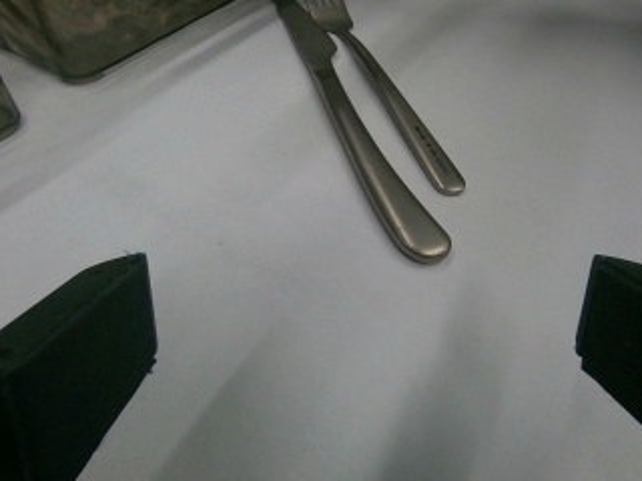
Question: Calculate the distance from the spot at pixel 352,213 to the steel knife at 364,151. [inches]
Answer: Around 1.2in

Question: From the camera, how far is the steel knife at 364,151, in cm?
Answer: Around 18.0cm

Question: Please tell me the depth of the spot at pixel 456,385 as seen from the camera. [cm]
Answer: Around 12.7cm

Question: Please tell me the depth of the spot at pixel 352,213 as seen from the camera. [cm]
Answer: Around 16.4cm

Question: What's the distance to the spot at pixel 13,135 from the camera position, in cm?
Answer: Around 17.2cm

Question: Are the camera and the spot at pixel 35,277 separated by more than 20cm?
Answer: Nope

